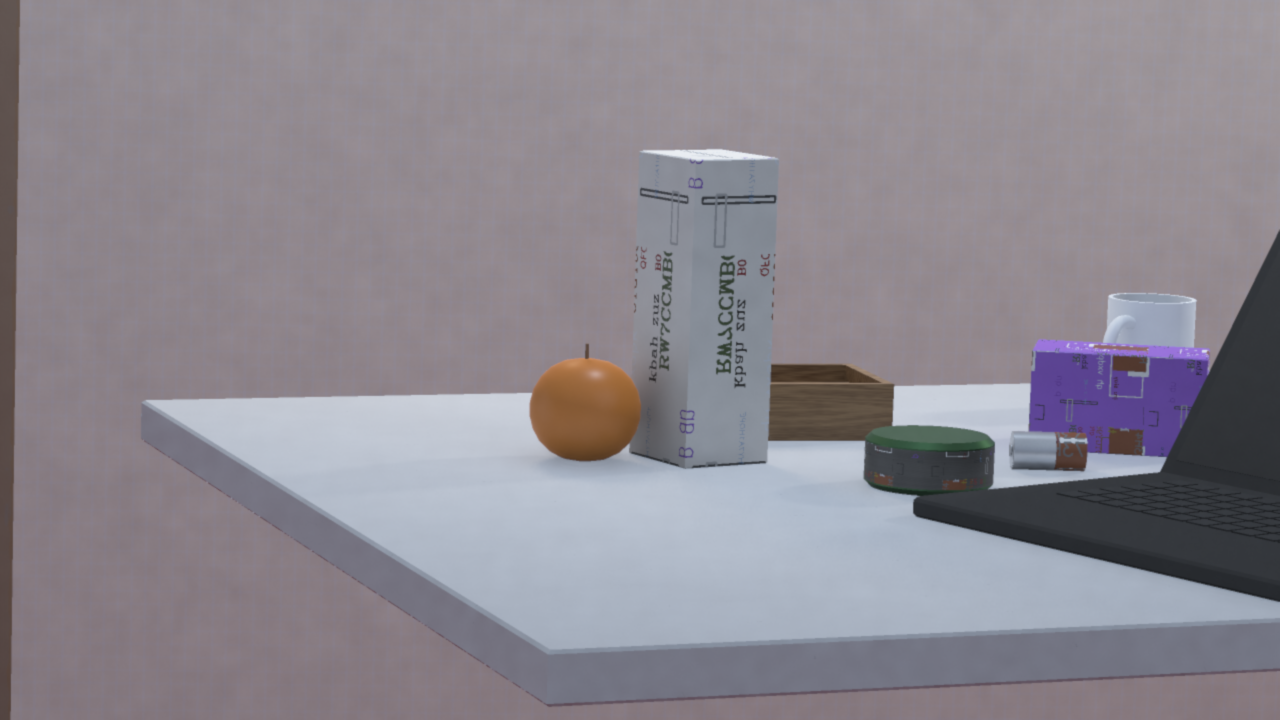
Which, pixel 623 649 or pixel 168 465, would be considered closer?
pixel 623 649

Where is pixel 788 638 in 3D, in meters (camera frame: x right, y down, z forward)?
(0.078, 0.147, 2.062)

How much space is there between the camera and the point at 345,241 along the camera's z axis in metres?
5.108

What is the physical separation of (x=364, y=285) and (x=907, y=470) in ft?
8.697

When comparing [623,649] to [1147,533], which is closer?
[623,649]

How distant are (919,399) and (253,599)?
2.318 m

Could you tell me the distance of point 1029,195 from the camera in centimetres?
519.1

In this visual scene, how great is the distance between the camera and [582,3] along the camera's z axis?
5.097 metres

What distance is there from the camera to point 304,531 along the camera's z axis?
2.436 metres

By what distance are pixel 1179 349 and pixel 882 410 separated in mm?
215

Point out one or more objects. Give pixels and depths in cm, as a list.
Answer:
- box [704, 306]: 259.8 cm

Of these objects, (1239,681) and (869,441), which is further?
(1239,681)

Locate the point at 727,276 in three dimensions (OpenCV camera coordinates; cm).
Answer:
(5.8, -5.6, 260.5)

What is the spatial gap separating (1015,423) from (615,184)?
230.4 cm

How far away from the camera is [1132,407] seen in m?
2.728

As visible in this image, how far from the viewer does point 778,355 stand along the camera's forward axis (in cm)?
518.6

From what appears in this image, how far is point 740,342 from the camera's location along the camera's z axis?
103.04 inches

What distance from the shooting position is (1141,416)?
2728mm
